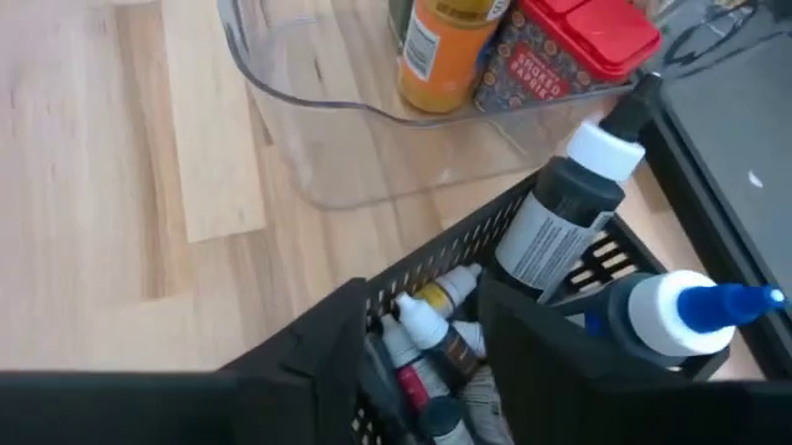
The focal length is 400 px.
Measured against the claw, the small red box located at (x=573, y=45) lies right.
The estimated depth of the small red box located at (x=573, y=45) from the camera is 7.3 inches.
